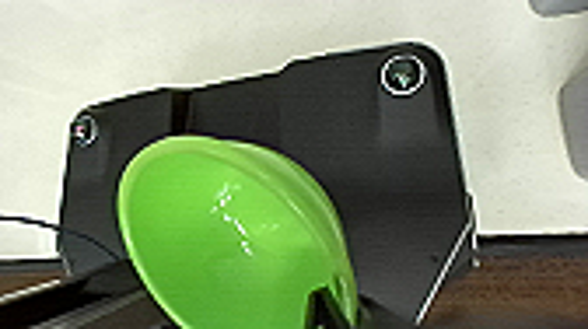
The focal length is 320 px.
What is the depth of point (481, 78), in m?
0.65
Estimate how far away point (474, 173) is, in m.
0.64
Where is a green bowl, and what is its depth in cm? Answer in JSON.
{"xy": [229, 239], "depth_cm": 17.4}
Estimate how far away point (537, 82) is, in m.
0.62
